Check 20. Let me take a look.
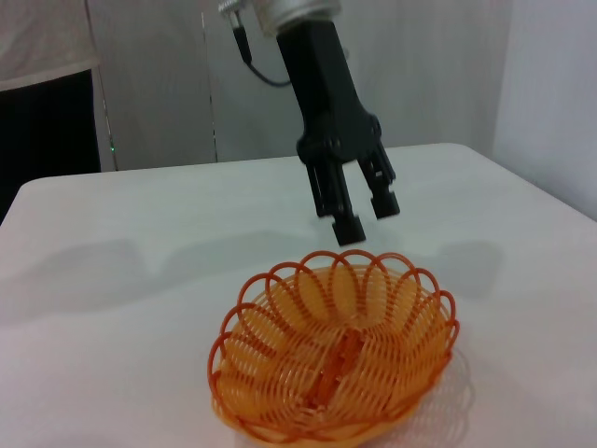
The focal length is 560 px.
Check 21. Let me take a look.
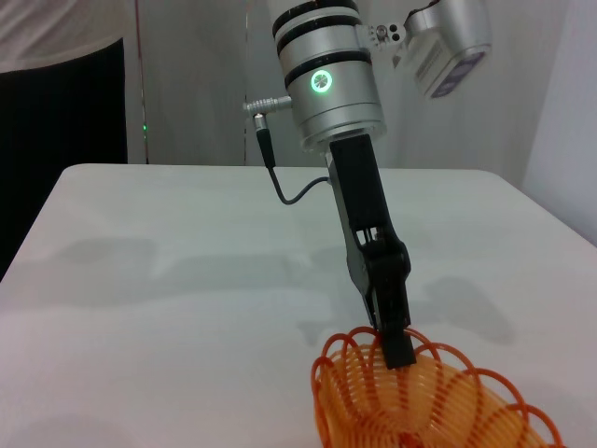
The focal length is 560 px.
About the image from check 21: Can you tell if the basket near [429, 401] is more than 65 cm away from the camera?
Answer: no
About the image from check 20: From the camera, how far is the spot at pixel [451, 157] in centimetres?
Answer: 79.1
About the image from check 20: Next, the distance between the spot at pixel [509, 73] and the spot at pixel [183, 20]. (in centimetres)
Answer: 122.1
